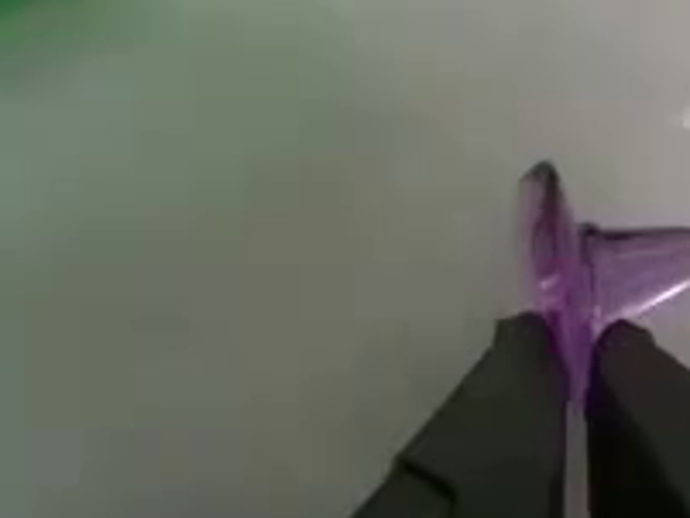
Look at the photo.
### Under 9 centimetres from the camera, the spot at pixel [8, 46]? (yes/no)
No

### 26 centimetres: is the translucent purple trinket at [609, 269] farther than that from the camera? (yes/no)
No

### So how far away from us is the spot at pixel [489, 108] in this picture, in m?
Around 0.120 metres.

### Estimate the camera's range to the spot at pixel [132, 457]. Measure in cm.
12.2 centimetres or so.

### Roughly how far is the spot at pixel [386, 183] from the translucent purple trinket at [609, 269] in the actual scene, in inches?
About 1.0 inches, straight-line.

